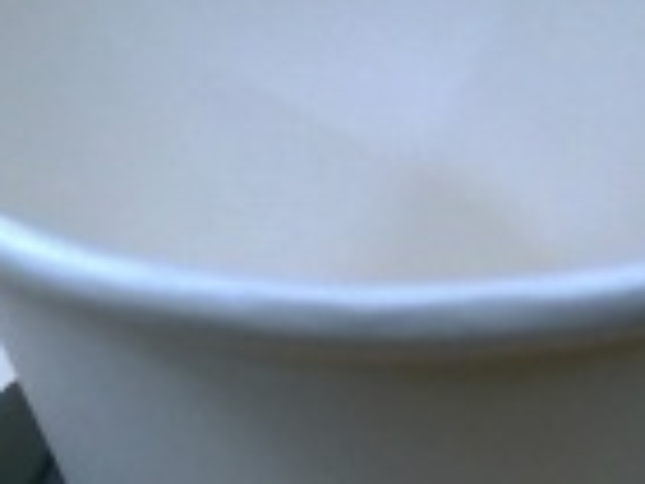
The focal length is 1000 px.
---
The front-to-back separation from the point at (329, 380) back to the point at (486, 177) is 52 millimetres.
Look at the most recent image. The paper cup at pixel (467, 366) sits 43 millimetres from the camera.
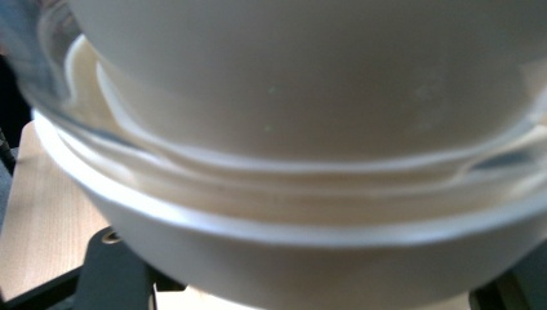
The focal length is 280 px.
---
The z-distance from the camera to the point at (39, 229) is 246 millimetres.
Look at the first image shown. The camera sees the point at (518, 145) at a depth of 94 millimetres.
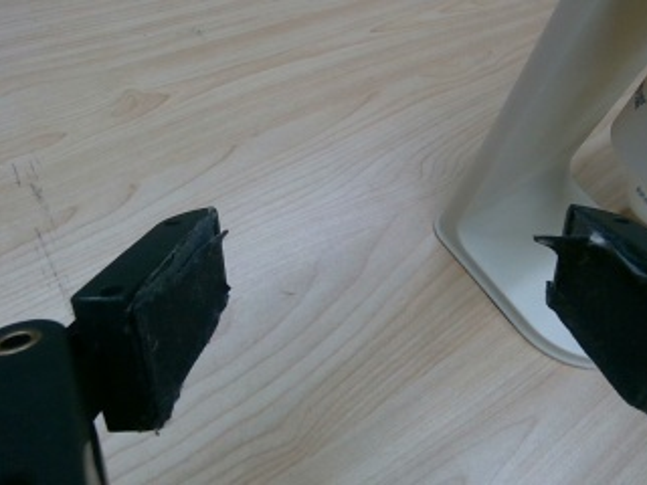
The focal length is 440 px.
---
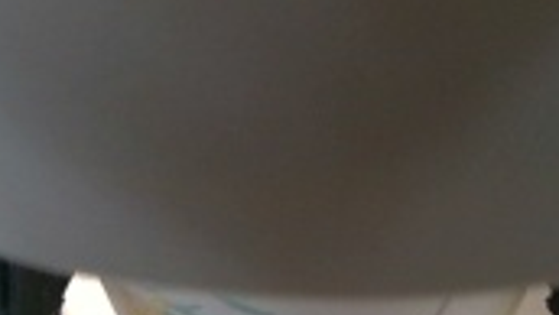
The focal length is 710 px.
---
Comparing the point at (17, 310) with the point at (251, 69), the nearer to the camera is the point at (251, 69).
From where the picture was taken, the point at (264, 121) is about 46 millimetres away.
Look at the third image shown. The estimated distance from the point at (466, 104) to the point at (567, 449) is 238 millimetres.
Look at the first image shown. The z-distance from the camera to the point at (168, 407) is 49 millimetres.
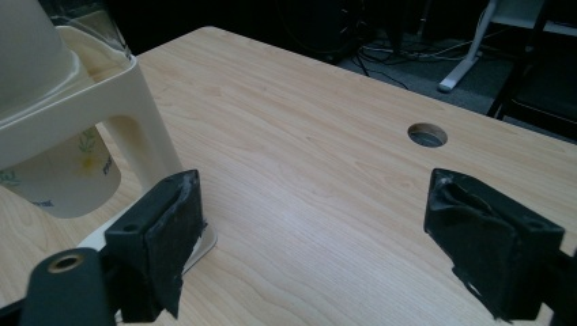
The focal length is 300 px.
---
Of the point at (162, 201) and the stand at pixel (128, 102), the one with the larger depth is the stand at pixel (128, 102).
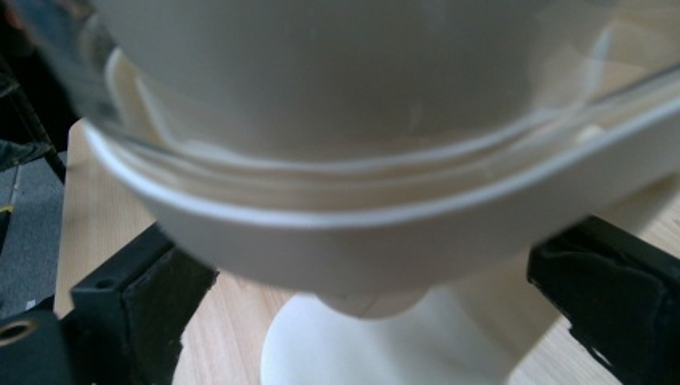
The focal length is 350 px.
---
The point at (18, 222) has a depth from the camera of 1184 millimetres.
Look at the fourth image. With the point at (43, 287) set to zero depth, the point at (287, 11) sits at -37 millimetres.
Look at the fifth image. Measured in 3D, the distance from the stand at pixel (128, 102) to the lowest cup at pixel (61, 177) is 62 millimetres.
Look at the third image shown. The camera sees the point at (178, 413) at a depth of 202 millimetres.
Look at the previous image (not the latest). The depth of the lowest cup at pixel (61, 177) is 172 millimetres.
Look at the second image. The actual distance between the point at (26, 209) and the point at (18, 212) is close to 7 millimetres.
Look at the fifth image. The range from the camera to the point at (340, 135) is 389 millimetres.
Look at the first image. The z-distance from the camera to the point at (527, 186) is 95 millimetres.
